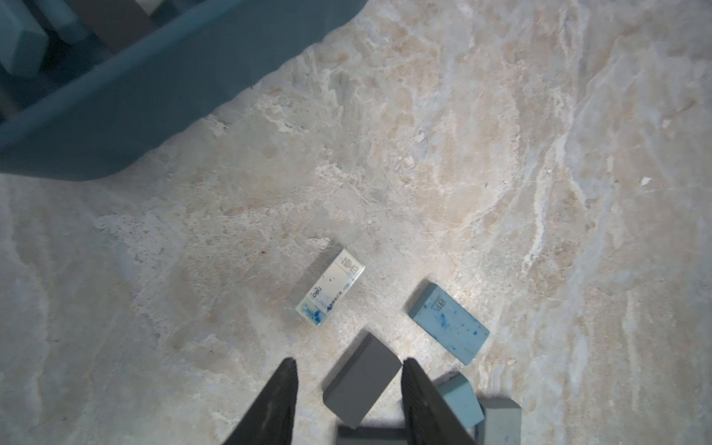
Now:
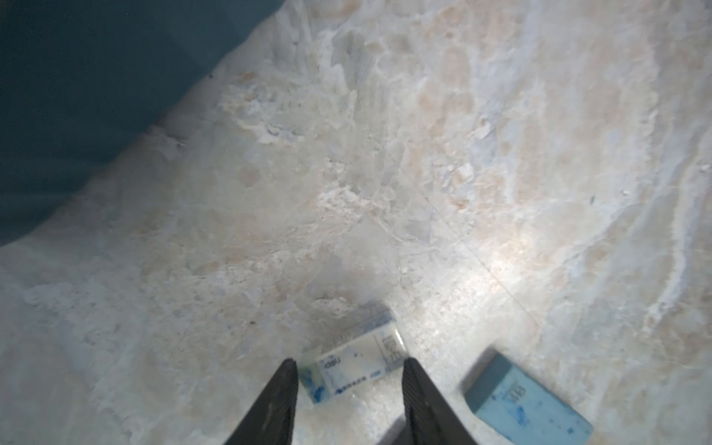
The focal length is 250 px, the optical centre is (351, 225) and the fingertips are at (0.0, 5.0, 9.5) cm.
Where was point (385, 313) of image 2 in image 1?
[356, 251]
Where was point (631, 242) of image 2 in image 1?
[510, 213]
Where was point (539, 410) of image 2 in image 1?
[454, 317]
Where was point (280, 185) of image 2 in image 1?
[291, 159]
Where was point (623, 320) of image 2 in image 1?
[509, 264]
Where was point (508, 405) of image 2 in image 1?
[434, 312]
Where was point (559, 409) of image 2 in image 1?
[467, 317]
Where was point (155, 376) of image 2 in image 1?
[185, 289]
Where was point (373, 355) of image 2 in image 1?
[345, 278]
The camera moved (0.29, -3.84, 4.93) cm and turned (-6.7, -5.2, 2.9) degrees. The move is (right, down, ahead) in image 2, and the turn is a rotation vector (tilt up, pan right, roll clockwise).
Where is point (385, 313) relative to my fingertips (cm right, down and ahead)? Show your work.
Same point in image 1: (356, 251)
Lens distortion: small
With the camera's turn undone = (356, 251) rotated by (6.7, 5.2, -2.9) degrees = (379, 221)
Shift in y = 221 - 313 = -92 px
Pixels from centre = 221 - 225 = -4 px
Depth = (focal length × move down - pixels from centre × move ahead) / shift = (250 × (-3.84) - (-4) × 4.93) / (-92) = (-960 - (-19.72)) / (-92) = -940.28 / (-92) = 10.2 cm
Right of the camera ≈ 1.4 cm
Down from the camera ≈ 3.4 cm
Offset = (right, down, depth) - fingertips = (1.4, 3.4, 10.2) - (0.0, 5.0, 9.5) = (1.4, -1.6, 0.7) cm
Would the fingertips close on that exact spot? maybe
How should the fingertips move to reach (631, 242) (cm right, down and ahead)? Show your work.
Same point in image 1: (510, 213)
Lens distortion: small
With the camera's turn undone = (510, 213) rotated by (6.7, 5.2, -2.9) degrees = (545, 172)
Shift in x = 545 - 631 = -86 px
Pixels from centre = 545 - 351 = 194 px
Depth = (focal length × move right - pixels from centre × move ahead) / shift = (250 × 0.29 - 194 × 4.93) / (-86) = (72.5 - 956.42) / (-86) = -883.92 / (-86) = 10.3 cm
Right of the camera = (x - centre x) × depth / focal length = (631 - 351) × 10.3 / 250 = 11.5 cm
Down from the camera = (y - centre y) × depth / focal length = (242 - 225) × 10.3 / 250 = 0.7 cm
Offset = (right, down, depth) - fingertips = (11.5, 0.7, 10.3) - (0.0, 5.0, 9.5) = (11.5, -4.3, 0.8) cm
Would the fingertips close on that exact spot? no
